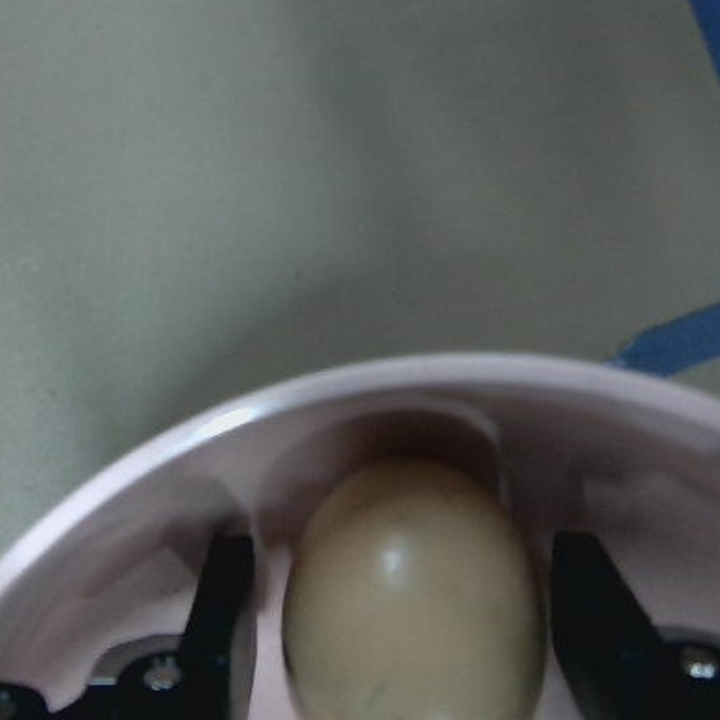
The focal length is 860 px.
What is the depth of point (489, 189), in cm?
16.9
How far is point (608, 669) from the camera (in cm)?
12.1
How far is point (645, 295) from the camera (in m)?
0.170
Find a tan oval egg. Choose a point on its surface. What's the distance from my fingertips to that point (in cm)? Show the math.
Where the fingertips would meet: at (401, 587), depth ≈ 16.0 cm
Tan oval egg: at (413, 622), depth ≈ 13.6 cm
Ahead = object depth - fingertip depth = 13.6 - 16.0 = -2.4 cm
Right of the fingertips ≈ 0.0 cm
Down from the fingertips ≈ -0.3 cm
Total distance = √(ahead² + right² + down²) = √((-2.4)² + 0.0² + (-0.3)²) = 2.4 cm
